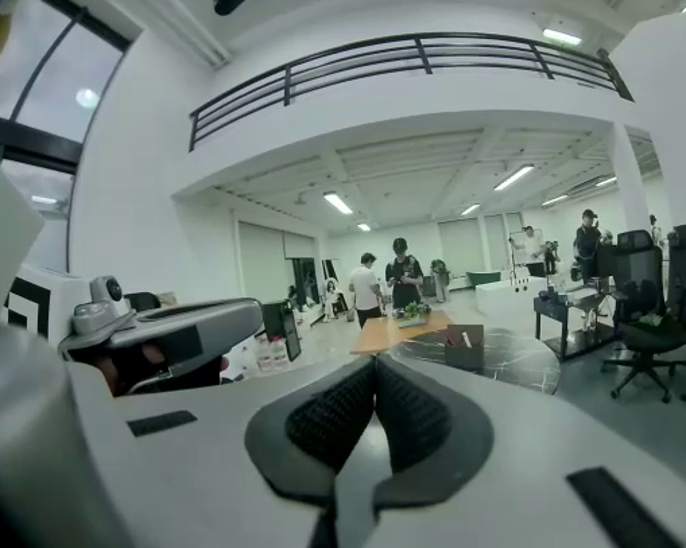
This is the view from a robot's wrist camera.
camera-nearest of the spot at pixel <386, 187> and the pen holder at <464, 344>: The pen holder at <464, 344>
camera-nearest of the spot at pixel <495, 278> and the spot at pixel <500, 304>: The spot at pixel <500, 304>
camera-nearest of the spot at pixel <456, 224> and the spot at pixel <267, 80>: The spot at pixel <267, 80>
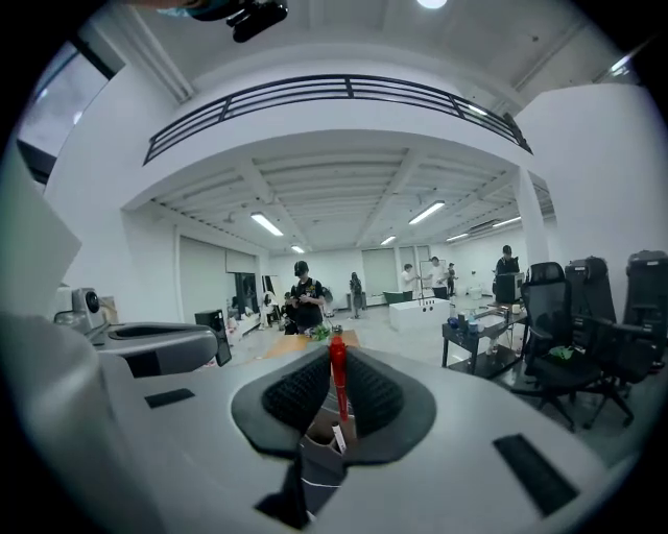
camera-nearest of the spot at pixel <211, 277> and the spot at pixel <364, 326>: The spot at pixel <211, 277>
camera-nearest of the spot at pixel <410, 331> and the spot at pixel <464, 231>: The spot at pixel <410, 331>
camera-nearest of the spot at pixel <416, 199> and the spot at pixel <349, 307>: The spot at pixel <416, 199>
